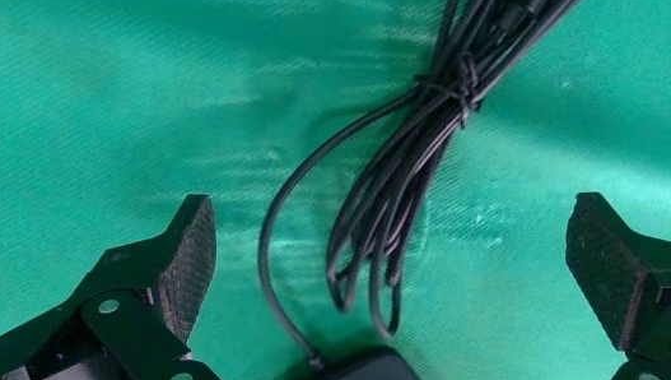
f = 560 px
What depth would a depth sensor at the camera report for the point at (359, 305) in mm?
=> around 199 mm
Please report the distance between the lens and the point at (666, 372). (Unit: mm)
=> around 80 mm
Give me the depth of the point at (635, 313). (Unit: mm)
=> around 114 mm
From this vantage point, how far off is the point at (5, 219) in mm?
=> around 166 mm
